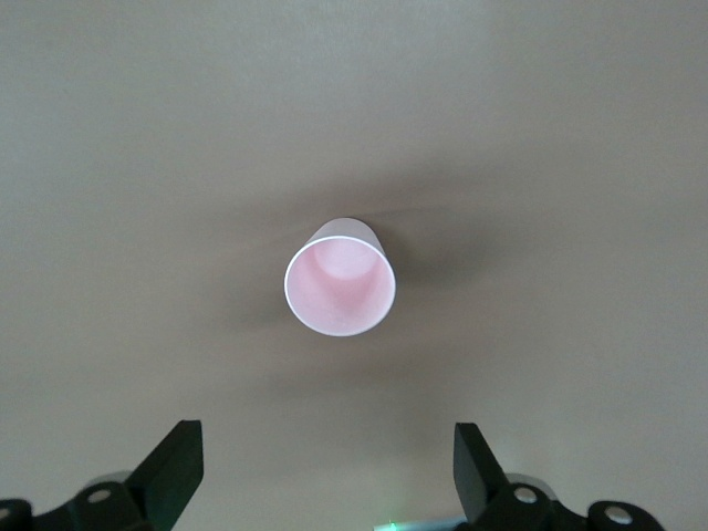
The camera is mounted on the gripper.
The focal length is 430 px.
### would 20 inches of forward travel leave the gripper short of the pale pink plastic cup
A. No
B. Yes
A

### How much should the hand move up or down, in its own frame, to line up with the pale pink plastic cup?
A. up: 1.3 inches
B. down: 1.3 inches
A

